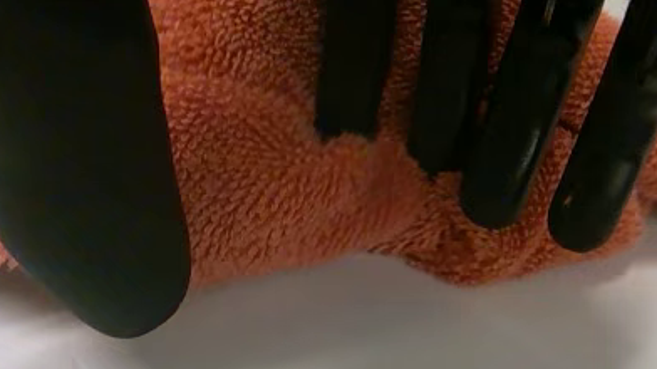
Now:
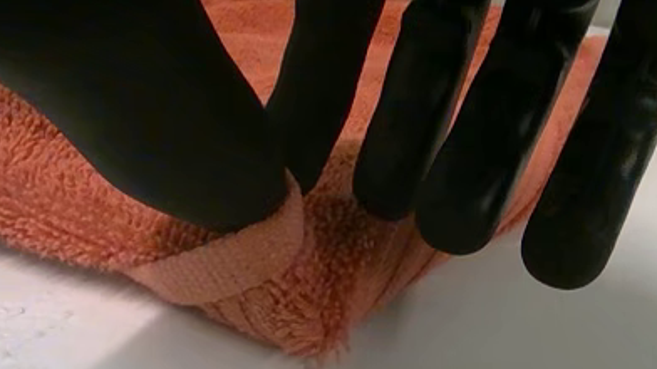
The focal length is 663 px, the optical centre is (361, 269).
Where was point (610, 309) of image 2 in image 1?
out of view
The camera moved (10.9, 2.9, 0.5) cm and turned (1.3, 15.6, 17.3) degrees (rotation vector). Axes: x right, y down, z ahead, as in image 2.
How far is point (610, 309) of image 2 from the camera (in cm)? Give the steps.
Same point in image 1: out of view, so can't triangulate
Estimated depth ≈ 19.1 cm
